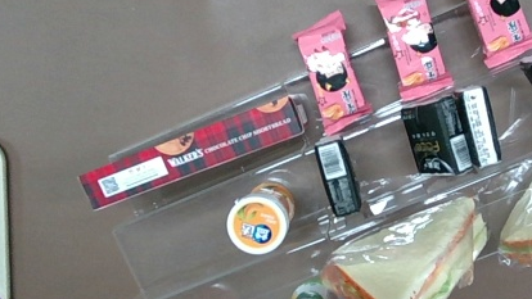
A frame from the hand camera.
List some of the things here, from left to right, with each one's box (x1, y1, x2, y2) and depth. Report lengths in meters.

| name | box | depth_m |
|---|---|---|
| red plaid cookie box | [78, 98, 303, 209] | 0.500 |
| pink snack packet | [293, 10, 371, 135] | 0.533 |
| small black box | [315, 140, 361, 217] | 0.468 |
| small black box | [401, 95, 472, 175] | 0.465 |
| small black box | [456, 86, 501, 168] | 0.457 |

